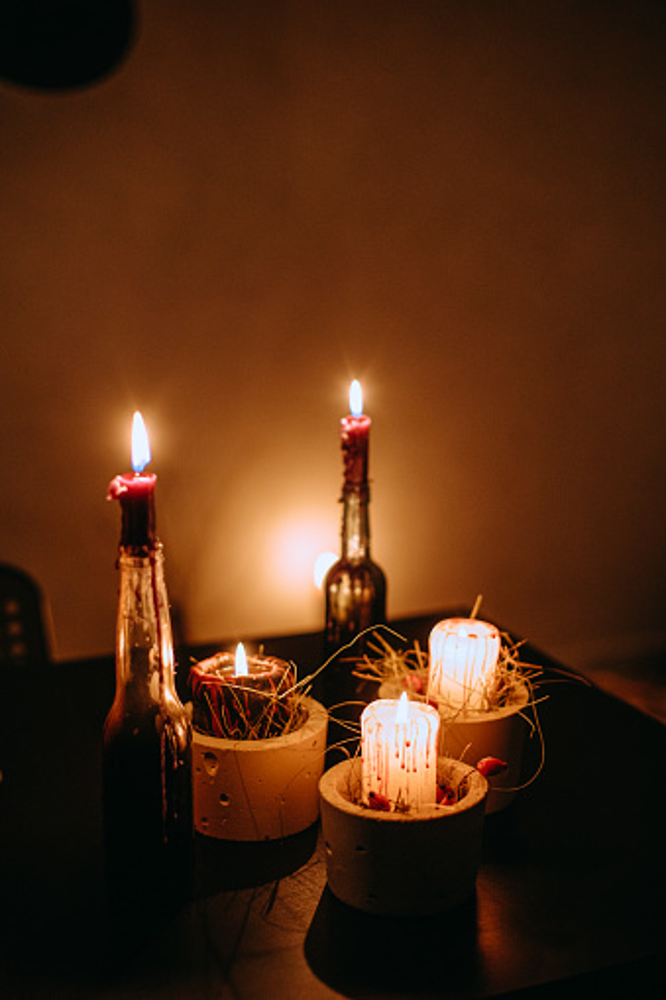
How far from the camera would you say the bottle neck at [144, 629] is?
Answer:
33.5 in
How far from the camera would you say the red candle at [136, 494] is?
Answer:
32.2 in
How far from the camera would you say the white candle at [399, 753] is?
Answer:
34.7 in
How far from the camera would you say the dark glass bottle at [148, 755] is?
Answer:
33.7 in
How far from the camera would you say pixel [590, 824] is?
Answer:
38.7 in
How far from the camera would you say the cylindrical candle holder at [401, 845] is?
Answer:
33.2 in
